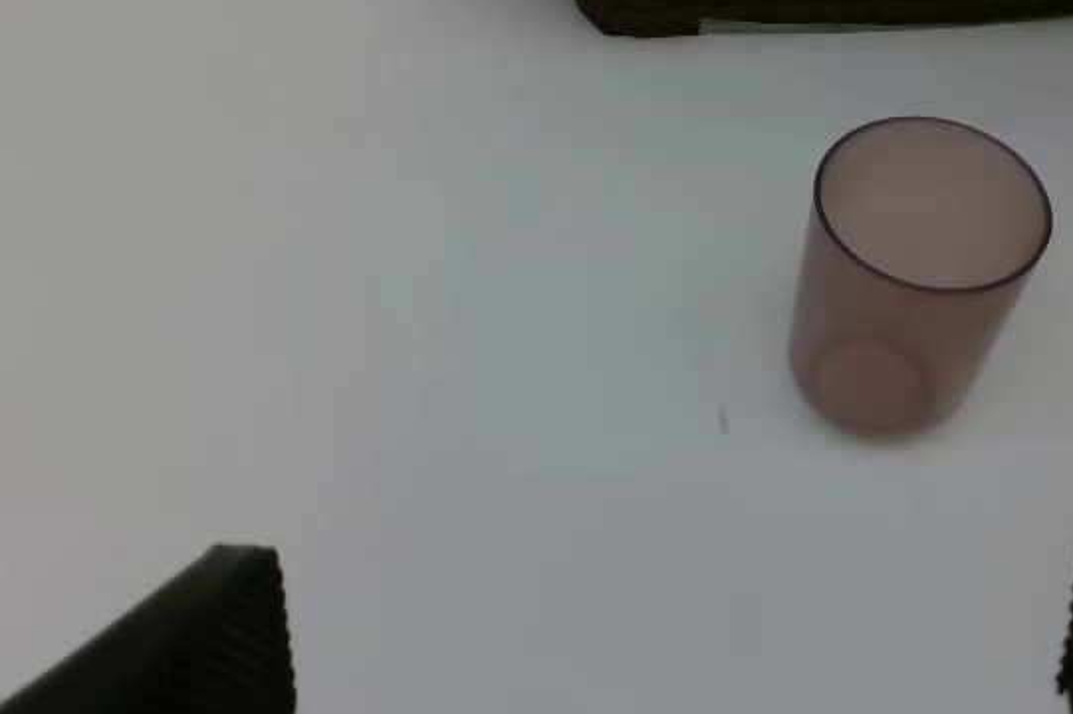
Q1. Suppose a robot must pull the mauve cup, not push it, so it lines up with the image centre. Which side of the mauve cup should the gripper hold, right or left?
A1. left

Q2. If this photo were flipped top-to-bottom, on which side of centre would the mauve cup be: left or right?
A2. right

